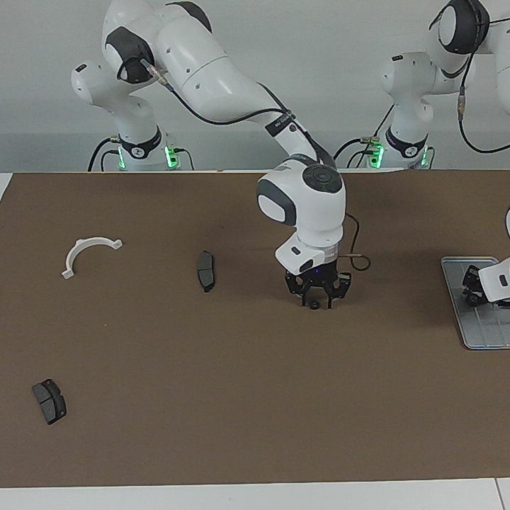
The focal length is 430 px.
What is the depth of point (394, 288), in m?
1.021
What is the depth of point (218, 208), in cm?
115.8
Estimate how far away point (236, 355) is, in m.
0.918
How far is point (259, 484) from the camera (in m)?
0.777
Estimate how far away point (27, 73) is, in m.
1.638
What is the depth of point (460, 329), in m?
0.960
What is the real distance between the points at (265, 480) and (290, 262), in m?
0.394
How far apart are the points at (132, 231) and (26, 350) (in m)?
0.359
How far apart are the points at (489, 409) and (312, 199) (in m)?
0.553
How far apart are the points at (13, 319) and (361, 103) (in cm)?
149.7
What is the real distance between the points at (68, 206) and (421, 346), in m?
0.948
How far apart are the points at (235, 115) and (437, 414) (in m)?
0.697
